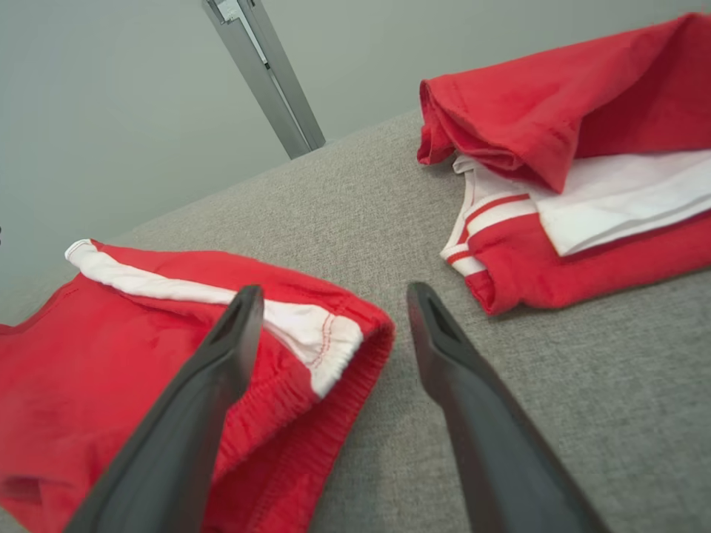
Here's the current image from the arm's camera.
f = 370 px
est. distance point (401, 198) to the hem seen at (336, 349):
111 millimeters.
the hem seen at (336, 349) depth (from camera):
127 millimeters.
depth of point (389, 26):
504 millimeters.
